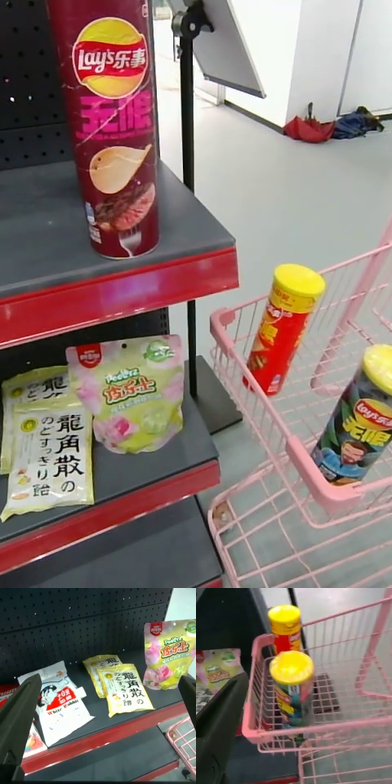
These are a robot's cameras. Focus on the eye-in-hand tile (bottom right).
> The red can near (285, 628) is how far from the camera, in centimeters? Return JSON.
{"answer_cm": 42.4}
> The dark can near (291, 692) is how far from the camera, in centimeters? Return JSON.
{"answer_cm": 31.0}
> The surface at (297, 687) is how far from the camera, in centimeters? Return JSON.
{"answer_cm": 30.1}
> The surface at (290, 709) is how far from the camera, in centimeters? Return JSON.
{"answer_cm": 34.7}
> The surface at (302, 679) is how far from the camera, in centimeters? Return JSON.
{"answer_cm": 29.3}
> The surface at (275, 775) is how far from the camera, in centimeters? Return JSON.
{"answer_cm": 91.1}
